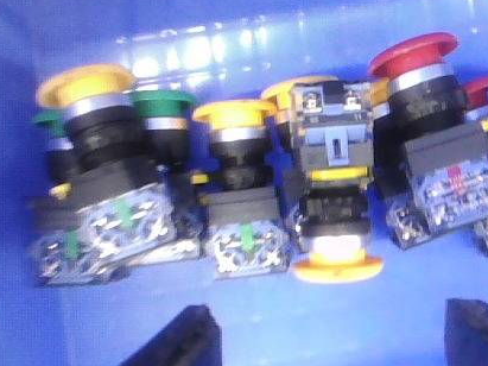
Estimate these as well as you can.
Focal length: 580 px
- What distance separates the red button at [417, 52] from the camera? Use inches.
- 9.0 inches
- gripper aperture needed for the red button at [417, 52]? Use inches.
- 0.5 inches
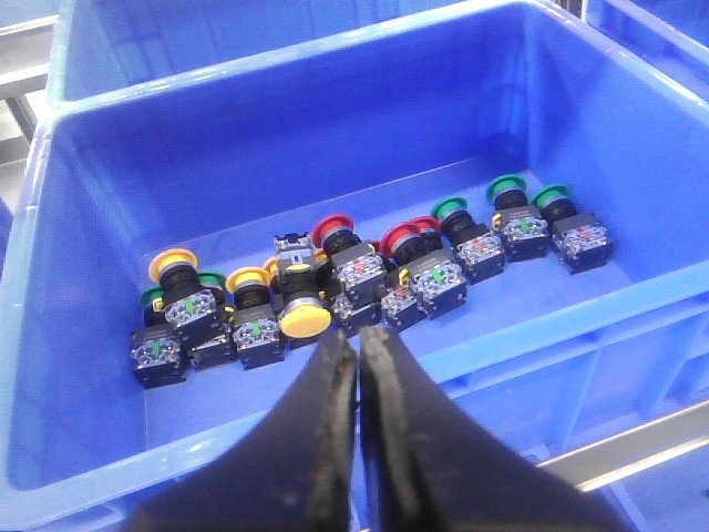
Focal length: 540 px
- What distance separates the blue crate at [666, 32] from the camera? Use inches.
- 16.0 inches
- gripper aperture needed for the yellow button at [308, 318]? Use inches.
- 1.4 inches
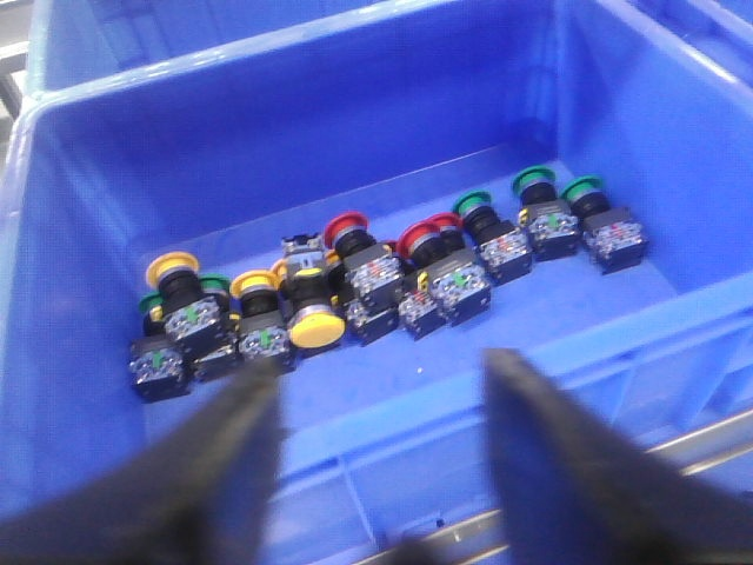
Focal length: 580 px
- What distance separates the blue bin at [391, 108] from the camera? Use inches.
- 19.5 inches
